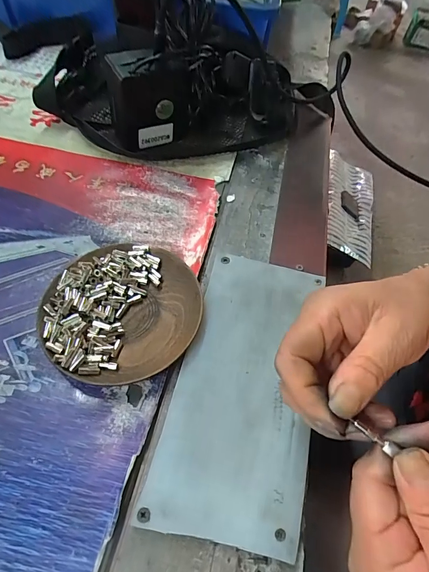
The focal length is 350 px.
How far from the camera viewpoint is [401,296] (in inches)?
8.09

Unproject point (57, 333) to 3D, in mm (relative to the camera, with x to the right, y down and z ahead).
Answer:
(-109, 33, 245)

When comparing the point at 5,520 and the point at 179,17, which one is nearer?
the point at 5,520

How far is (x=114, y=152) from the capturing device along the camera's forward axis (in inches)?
14.70

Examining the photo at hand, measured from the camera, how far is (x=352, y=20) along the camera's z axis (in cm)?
215.1

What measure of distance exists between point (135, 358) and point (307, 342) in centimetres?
12.4

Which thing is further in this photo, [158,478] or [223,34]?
[223,34]

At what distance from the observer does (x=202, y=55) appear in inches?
13.76

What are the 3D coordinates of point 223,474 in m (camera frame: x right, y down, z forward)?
(0.006, 0.114, 0.213)

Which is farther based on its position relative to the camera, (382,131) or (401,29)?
(401,29)

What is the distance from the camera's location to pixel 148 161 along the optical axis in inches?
14.68

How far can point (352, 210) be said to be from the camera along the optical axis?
114.8 cm

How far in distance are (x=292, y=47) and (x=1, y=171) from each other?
17.85 inches

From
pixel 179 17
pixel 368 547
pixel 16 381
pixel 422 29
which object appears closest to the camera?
pixel 368 547

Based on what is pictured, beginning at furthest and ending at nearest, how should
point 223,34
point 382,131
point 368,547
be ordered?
point 382,131 > point 223,34 > point 368,547

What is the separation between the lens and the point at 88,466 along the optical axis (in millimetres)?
217

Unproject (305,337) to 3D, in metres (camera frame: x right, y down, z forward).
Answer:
(0.049, 0.028, 0.190)

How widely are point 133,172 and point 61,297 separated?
16.4 centimetres

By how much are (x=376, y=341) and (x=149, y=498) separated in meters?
0.157

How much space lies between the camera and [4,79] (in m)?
0.440

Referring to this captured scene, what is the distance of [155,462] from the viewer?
0.215m

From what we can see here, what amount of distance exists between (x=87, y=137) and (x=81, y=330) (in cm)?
23.2

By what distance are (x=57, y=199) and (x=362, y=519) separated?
33.9 centimetres
